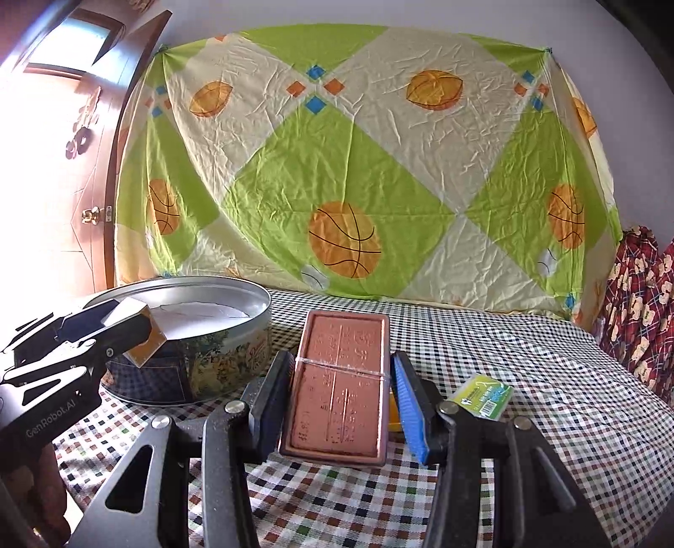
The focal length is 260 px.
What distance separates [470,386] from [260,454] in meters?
0.21

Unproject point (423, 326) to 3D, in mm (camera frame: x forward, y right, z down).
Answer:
(435, 145, 63)

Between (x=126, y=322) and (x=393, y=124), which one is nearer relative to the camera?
(x=126, y=322)

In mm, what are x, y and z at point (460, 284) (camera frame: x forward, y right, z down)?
(516, 260, -12)

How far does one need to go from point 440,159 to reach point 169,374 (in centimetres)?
56.7

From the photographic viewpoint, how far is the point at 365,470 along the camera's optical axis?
148mm

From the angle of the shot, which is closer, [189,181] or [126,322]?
[126,322]

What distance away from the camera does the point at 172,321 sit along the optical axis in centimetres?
34.6

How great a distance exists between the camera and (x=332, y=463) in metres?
0.08

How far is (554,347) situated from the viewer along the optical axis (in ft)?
1.14

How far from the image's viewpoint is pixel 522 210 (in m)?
0.45

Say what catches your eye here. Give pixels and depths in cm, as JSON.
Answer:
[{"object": "flat reddish-brown rectangular case", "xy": [339, 381], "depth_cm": 10.2}, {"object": "green-and-white packet", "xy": [482, 396], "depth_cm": 19.4}]

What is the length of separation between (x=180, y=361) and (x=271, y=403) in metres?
0.15

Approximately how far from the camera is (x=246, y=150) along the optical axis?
0.50 meters

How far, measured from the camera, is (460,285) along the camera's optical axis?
1.696 feet

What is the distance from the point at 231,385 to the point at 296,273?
15.14 inches

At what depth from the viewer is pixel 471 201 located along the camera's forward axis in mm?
468

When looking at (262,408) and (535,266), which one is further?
(535,266)
